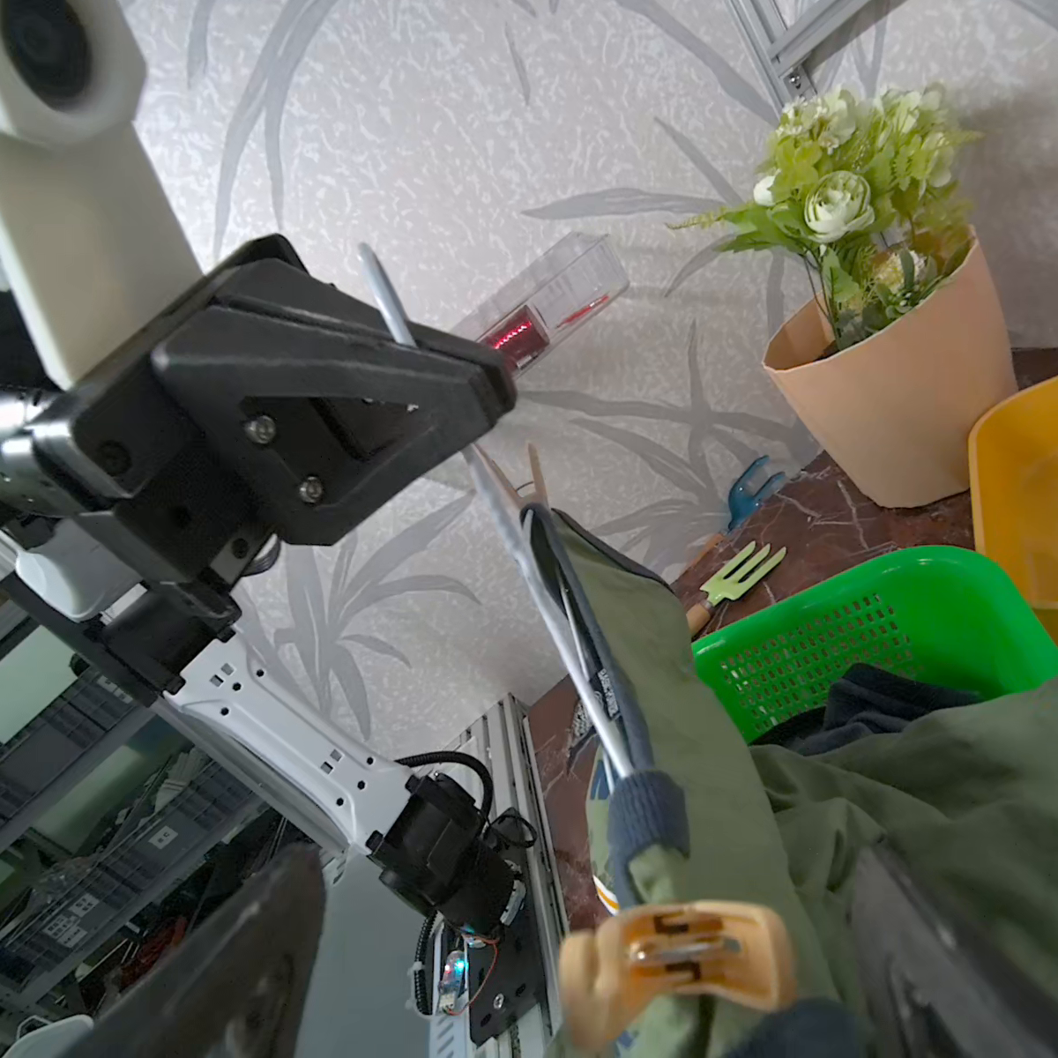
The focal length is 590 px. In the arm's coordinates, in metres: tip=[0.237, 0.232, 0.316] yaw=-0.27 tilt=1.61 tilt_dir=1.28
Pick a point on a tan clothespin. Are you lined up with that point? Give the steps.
Tan clothespin: at (710, 945)
Going straight down, the gripper lands at: (658, 948)
Offset right in the picture ≈ 0.007 m
Offset up in the picture ≈ 0.000 m
Picture right, in the arm's axes = (cos(yaw), sin(yaw)) = (cos(-0.27), sin(-0.27)) = (0.964, -0.267)
Picture up, in the arm's axes = (-sin(yaw), cos(yaw)) = (0.267, 0.964)
Move = offset right × picture right + offset up × picture up = 0.007 × (0.964, -0.267) + 0.000 × (0.267, 0.964) = (0.007, -0.002) m
New position = tip + move = (0.237, 0.232) + (0.007, -0.002) = (0.244, 0.230) m
Length of the move = √(0.007² + (-0.002)²) = 0.007 m
Lined up (within 0.02 m)? 0.007 < 0.02, so yes
